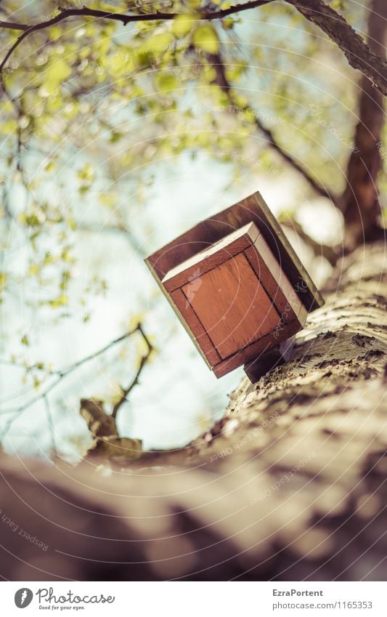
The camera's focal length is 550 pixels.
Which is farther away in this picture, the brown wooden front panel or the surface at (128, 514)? The brown wooden front panel.
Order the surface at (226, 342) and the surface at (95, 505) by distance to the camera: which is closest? The surface at (95, 505).
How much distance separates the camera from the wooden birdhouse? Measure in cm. 71.5 centimeters.
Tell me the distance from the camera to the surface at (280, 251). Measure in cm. 76.3 centimeters.
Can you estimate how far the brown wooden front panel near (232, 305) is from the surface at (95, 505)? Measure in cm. 29.3 centimeters.
